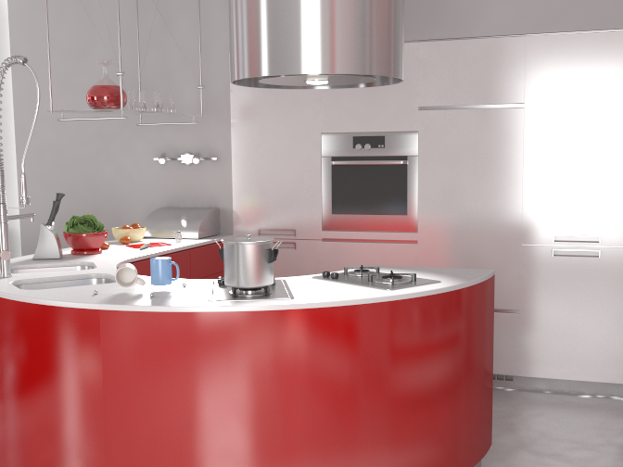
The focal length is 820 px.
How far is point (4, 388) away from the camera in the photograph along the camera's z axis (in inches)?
124

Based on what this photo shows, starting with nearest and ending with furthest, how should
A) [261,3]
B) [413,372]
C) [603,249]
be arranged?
1. [261,3]
2. [413,372]
3. [603,249]

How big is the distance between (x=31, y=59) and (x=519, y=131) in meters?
3.31

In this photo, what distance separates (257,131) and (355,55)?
2421 millimetres

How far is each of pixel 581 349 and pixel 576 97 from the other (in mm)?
1409

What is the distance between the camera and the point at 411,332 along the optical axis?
300 cm

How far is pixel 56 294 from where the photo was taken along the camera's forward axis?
9.99 ft

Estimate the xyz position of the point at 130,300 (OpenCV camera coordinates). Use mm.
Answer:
(-638, 237, 2890)

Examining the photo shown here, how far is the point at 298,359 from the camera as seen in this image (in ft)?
9.25

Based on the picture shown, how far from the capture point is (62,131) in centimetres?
563

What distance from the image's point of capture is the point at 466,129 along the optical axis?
4.74 meters

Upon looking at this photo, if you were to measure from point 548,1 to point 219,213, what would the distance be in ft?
7.66

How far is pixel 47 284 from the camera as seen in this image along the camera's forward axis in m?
3.48

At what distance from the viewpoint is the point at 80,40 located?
551 centimetres

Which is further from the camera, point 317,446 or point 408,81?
point 408,81

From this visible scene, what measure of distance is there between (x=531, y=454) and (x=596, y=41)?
224cm

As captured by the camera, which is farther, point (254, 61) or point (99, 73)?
point (99, 73)

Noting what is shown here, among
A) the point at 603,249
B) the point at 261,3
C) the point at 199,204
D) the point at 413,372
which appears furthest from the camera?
the point at 199,204

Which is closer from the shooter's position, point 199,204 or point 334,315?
point 334,315

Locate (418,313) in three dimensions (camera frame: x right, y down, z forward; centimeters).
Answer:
(39, 30, 302)

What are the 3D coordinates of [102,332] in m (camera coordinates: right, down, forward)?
(-0.72, 0.34, 2.84)

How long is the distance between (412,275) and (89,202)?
3.08 metres

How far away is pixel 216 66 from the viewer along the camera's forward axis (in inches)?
205
